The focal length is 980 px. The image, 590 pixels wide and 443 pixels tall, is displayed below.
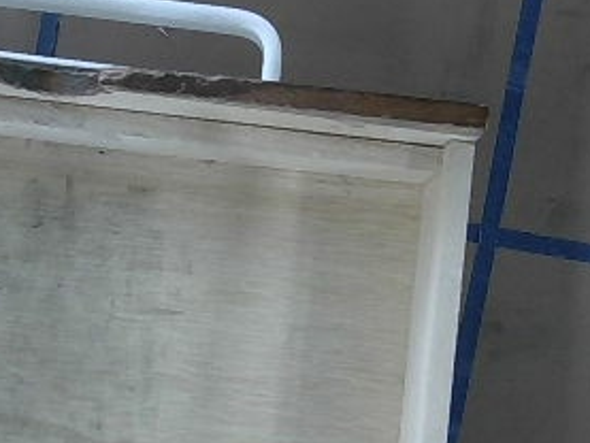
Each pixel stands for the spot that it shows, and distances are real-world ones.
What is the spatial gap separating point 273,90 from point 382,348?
0.118 metres

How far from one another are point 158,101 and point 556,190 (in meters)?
0.246

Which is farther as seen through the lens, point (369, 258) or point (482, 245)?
point (482, 245)

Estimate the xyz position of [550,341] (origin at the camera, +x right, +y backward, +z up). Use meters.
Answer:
(0.133, -0.519, -0.063)

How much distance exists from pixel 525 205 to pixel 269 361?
0.610 ft

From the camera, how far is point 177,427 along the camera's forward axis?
395mm

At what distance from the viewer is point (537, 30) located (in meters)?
0.509

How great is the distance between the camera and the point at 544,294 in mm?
517

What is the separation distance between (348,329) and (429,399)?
54 mm

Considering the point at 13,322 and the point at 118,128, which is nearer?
the point at 118,128

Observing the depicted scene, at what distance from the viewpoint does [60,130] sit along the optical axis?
379 millimetres

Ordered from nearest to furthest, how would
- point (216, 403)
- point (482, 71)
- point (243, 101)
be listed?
point (243, 101), point (216, 403), point (482, 71)

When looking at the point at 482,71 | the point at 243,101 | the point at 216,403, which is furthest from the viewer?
the point at 482,71

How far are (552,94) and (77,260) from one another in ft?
0.856

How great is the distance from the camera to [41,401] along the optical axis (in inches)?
15.57

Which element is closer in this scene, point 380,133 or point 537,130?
point 380,133

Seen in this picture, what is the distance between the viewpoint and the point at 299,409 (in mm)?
396

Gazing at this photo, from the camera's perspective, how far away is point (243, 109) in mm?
353

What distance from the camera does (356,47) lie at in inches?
20.01

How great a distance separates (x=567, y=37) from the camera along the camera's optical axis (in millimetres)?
509

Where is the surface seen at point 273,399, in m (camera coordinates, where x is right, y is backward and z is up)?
(-0.009, -0.396, -0.071)

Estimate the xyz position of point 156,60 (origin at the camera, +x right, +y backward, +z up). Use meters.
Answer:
(-0.072, -0.508, 0.084)

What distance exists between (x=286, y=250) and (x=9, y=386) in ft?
0.408
